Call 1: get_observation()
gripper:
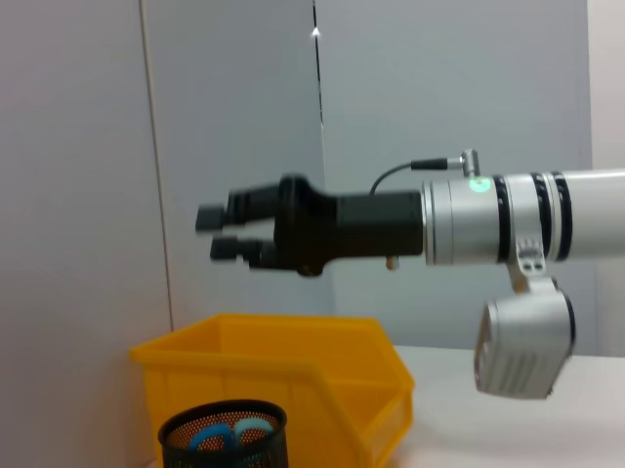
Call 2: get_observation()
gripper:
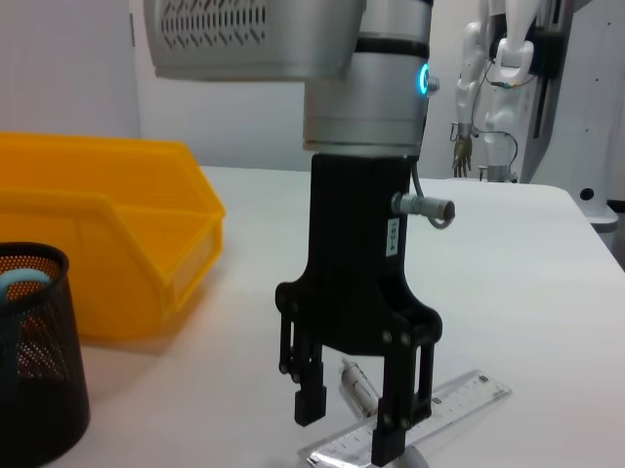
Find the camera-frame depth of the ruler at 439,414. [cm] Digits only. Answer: 36.5
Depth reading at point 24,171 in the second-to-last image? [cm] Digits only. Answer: 46.0
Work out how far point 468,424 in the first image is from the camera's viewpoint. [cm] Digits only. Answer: 60.6
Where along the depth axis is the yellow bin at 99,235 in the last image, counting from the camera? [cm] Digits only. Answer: 39.8
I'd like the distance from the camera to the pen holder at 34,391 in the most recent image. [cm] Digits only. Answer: 31.4
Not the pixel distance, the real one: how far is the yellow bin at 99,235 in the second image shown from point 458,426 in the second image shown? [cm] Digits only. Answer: 26.0
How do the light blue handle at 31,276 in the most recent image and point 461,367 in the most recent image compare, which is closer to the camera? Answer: light blue handle at 31,276 in the most recent image
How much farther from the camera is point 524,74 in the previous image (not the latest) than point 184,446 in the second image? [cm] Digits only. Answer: 49.8
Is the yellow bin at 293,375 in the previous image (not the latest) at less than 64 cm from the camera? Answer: yes
